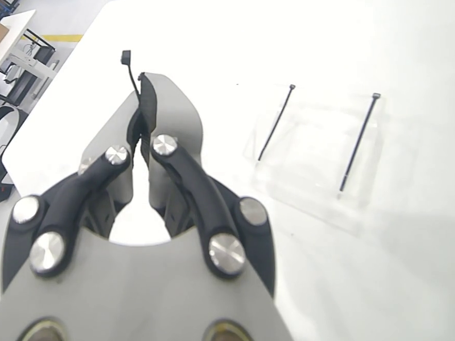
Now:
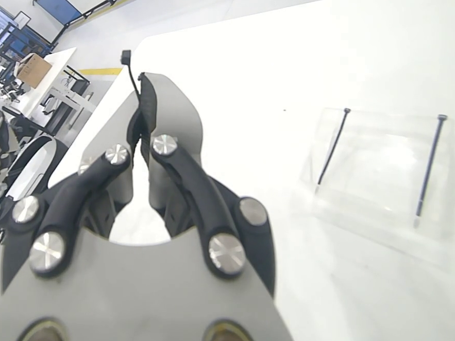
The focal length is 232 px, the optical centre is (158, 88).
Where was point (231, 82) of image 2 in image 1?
[189, 54]
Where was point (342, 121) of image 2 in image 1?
[286, 97]
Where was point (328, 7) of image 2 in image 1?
out of view
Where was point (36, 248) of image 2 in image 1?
on the gripper
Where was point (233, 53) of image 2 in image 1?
[194, 23]
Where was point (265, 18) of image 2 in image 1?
out of view
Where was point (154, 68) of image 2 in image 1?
[114, 36]
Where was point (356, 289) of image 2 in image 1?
[280, 255]
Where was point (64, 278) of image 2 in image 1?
on the gripper
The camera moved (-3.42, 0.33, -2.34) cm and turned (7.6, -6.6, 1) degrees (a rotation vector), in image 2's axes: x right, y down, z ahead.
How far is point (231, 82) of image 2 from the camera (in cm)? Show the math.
Match in image 1: (189, 54)
Lens distortion: small
Corrected for the turn = (189, 54) rotated by (-7.6, 6.6, -1) degrees = (216, 84)
Parallax in x = 216 - 231 = -15 px
Pixels from centre = 216 - 158 = 58 px
Depth = (focal length × move right - pixels from centre × move ahead) / parallax = (232 × (-3.42) - 58 × (-2.34)) / (-15) = (-793.44 - (-135.72)) / (-15) = -657.72 / (-15) = 43.8 cm
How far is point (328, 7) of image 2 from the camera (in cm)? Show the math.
Match in image 1: out of view, so can't triangulate
Depth ≈ 38.6 cm
